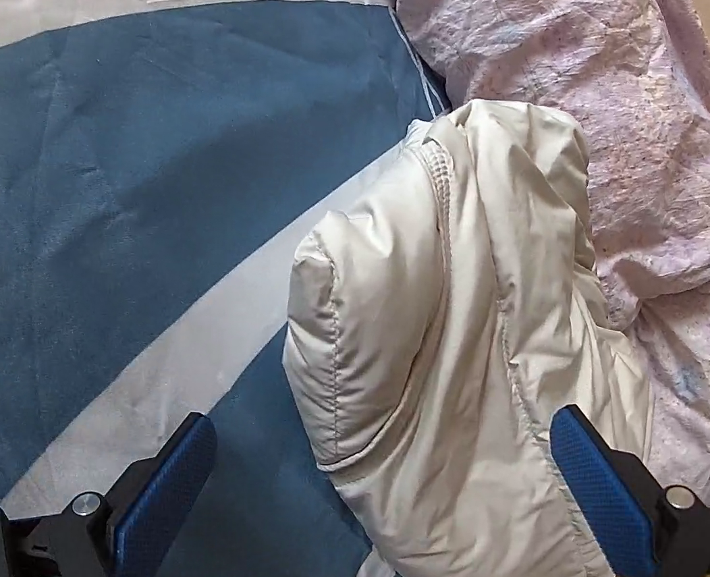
(1) Find how much deeper pixel 214,30 is than pixel 130,398 in this image. [cm]
Solution: 4 cm
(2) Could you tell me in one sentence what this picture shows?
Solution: A gripper with blue pads is over a puffy cream-colored garment lying on blue and pale grey fabric, with crumpled pink patterned fabric beside it.
(3) Which would the camera see as farther away: pixel 536,417 or pixel 387,27?
Solution: pixel 387,27
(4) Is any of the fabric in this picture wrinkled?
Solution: Yes, several of the fabrics are visibly wrinkled.
(5) Tell me how far into the scene the crumpled pink floral duvet at 576,59 sits, measured from the camera. [cm]
Solution: 26 cm
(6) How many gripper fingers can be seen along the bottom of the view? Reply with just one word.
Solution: Two
